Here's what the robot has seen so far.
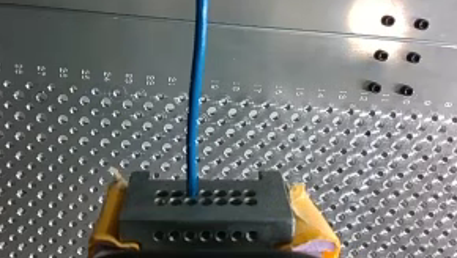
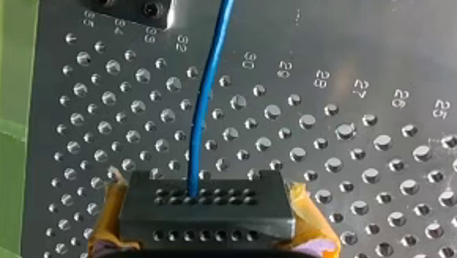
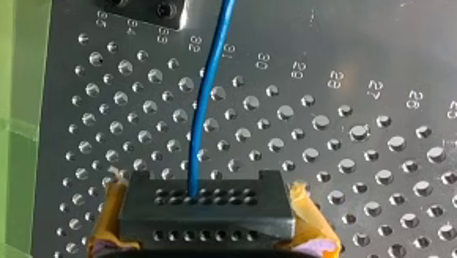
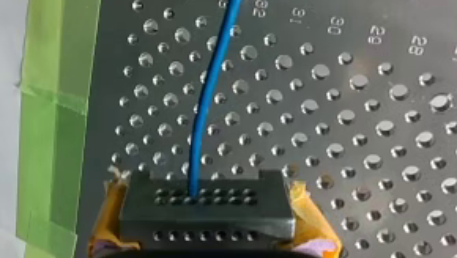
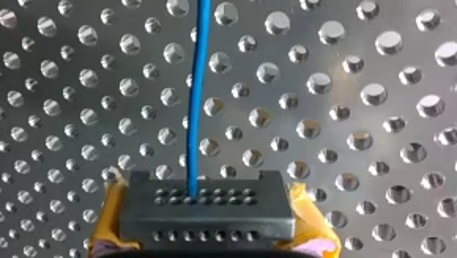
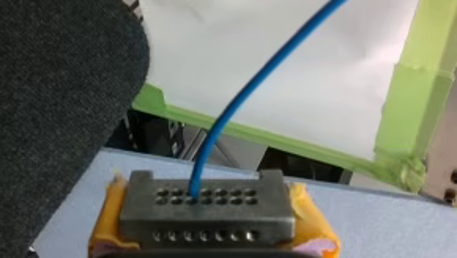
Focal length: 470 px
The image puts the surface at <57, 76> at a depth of 43 centimetres.
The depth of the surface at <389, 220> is 50 centimetres.
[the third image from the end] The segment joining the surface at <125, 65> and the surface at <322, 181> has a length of 14 centimetres.
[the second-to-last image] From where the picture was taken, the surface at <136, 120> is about 22 centimetres away.
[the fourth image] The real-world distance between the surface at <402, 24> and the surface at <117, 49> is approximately 16 centimetres.
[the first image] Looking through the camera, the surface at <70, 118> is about 44 centimetres away.
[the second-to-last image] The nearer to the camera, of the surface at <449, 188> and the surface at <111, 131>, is the surface at <449, 188>.
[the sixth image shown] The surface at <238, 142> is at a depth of 116 centimetres.
